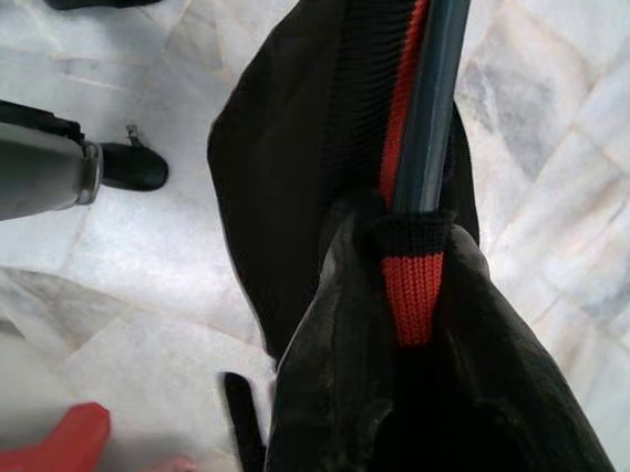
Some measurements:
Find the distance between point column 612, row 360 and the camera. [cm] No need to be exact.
87 cm.

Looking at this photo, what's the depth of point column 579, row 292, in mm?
835 mm.

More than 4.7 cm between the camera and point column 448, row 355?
Yes.

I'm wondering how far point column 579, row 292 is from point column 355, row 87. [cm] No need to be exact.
91 cm.

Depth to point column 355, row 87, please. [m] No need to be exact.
0.08 m.

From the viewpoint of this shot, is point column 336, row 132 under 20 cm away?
Yes.

